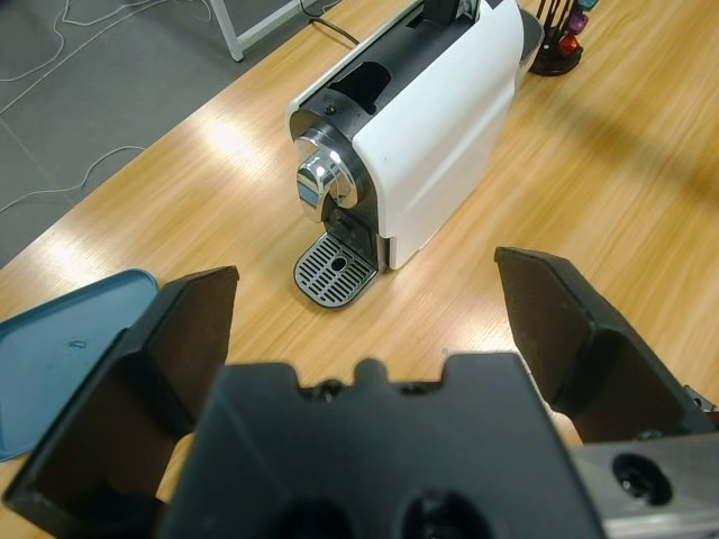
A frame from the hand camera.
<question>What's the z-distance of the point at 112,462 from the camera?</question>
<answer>roughly 6.6 cm</answer>
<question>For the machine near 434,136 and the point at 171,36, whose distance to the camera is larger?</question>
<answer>the point at 171,36</answer>
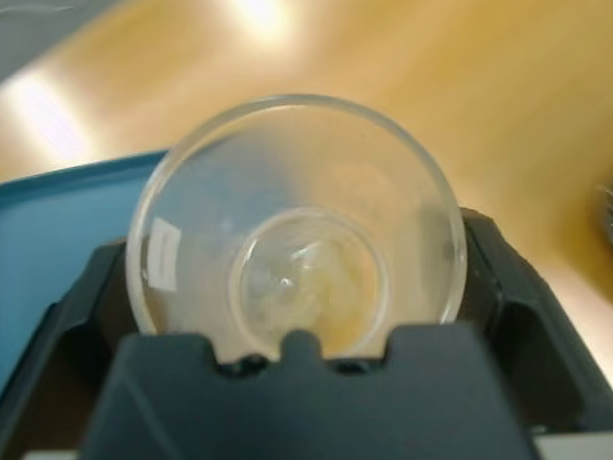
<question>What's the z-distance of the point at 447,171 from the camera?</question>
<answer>roughly 25.3 cm</answer>
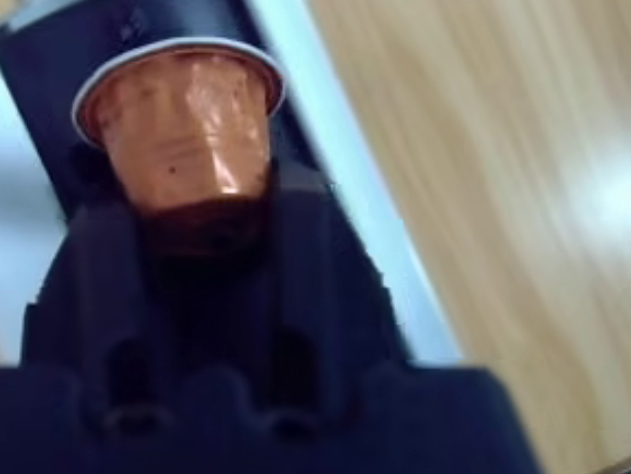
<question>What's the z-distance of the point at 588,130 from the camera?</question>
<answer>roughly 42.7 cm</answer>
